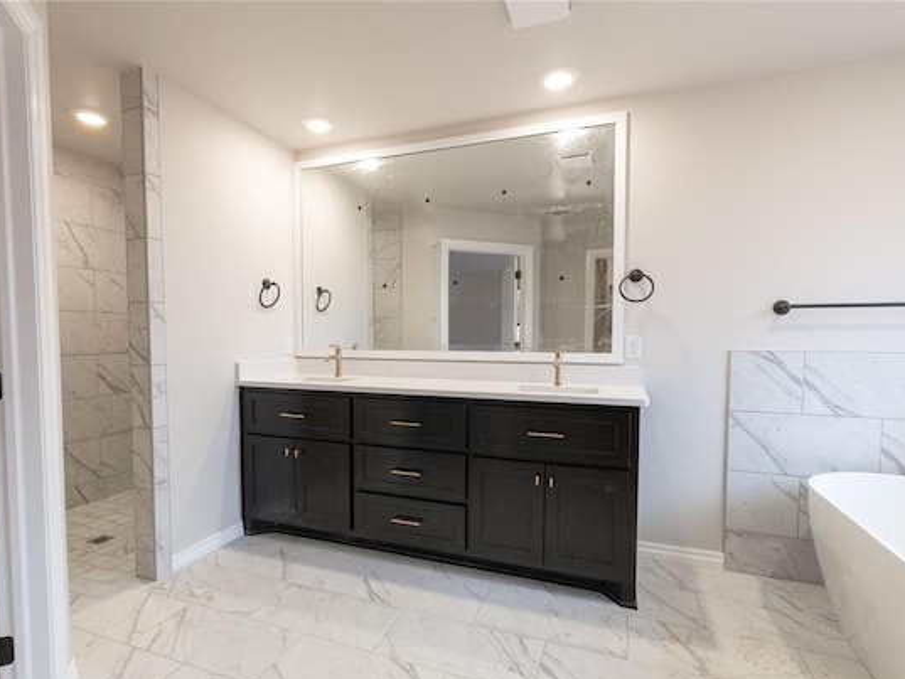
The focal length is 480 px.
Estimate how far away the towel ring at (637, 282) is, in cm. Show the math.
Opposite edges: (617, 287), (655, 287)
Physical size ~ 19.2 cm
Size in pixels = 655 - 617 = 38 px
Depth = focal length * physical size / size in pixels = 480 * 19.2 / 38 = 242.5 cm
